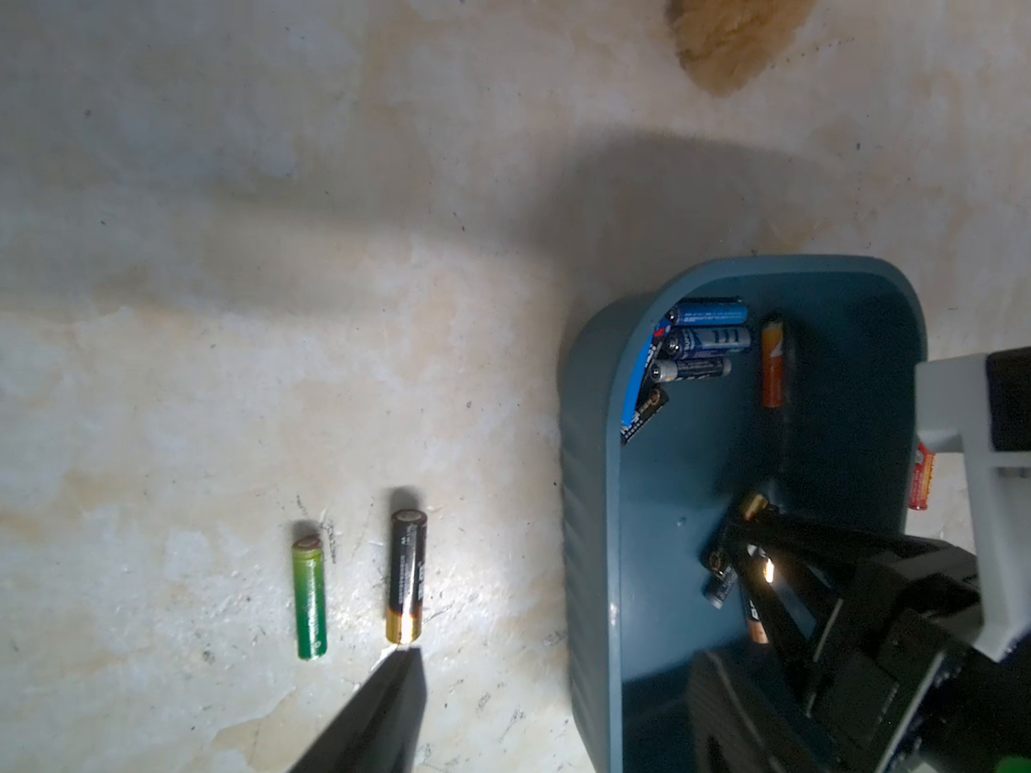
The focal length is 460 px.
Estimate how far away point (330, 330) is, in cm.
16.3
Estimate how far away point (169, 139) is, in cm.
13.7
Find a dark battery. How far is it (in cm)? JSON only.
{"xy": [406, 519], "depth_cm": 17.7}
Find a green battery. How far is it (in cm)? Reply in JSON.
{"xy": [310, 590], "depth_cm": 16.9}
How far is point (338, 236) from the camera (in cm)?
15.9
